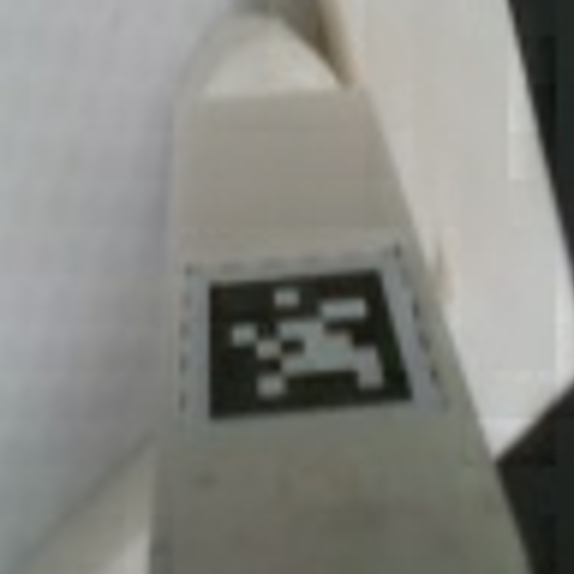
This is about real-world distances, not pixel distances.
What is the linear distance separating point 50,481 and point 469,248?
0.088 metres

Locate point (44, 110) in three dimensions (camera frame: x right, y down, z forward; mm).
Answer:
(-47, -19, 183)

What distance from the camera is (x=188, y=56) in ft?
0.607

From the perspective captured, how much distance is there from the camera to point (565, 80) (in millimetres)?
200

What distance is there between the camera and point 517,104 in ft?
0.555

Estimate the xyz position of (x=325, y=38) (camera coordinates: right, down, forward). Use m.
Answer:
(0.007, -0.026, 0.176)

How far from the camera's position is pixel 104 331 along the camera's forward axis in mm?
190

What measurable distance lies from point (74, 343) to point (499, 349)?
83 mm

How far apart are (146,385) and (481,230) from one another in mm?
70

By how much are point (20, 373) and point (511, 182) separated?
0.321ft

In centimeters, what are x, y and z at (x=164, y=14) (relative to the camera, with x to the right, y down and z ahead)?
(-2.4, -3.0, 18.4)

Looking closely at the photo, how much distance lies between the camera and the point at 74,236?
0.613ft

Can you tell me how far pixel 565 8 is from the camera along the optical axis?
19.8cm

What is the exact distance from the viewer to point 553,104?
0.200 meters

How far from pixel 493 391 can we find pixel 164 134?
0.069 meters

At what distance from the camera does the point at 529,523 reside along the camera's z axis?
21.3 cm

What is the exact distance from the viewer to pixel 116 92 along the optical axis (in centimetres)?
18.4
